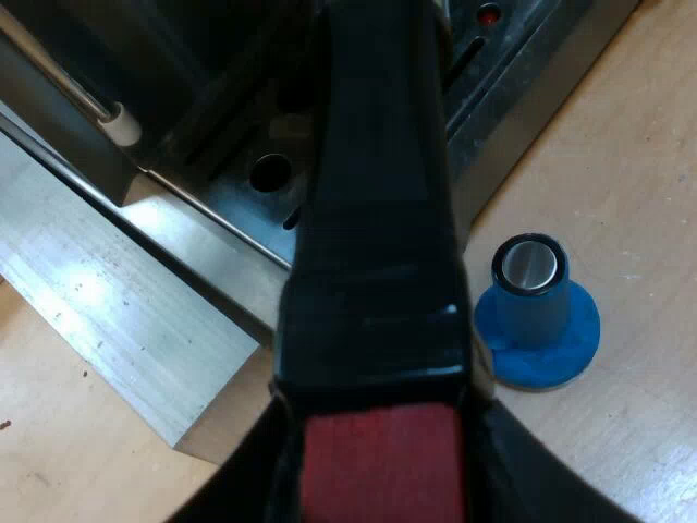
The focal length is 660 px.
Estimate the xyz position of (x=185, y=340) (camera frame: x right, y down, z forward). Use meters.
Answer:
(-0.069, 0.025, 0.268)

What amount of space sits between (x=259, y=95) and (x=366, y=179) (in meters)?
0.226

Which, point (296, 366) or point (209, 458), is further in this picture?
point (209, 458)

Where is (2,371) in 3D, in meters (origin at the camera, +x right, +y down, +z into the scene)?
(-0.187, 0.049, 0.352)

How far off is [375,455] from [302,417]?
0.037 ft

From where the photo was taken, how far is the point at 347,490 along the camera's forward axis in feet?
0.245

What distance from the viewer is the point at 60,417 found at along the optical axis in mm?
330

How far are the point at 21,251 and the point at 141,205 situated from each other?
0.211ft

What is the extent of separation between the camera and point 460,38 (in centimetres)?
28.6

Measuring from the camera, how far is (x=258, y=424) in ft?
0.321

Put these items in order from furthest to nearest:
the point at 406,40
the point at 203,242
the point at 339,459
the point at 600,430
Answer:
the point at 203,242, the point at 600,430, the point at 406,40, the point at 339,459

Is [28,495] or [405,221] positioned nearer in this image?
[405,221]

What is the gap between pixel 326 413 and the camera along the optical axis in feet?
0.264

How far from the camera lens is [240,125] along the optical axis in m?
0.300

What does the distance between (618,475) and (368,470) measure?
0.209 metres

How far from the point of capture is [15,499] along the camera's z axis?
318 millimetres

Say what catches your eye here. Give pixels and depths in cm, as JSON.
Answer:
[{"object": "wooden table", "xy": [632, 163], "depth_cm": 30.2}, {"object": "tray", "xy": [261, 207], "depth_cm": 27.7}, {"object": "handle", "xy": [376, 185], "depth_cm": 9.4}, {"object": "tamper", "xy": [536, 316], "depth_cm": 23.1}]

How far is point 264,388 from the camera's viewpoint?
278mm
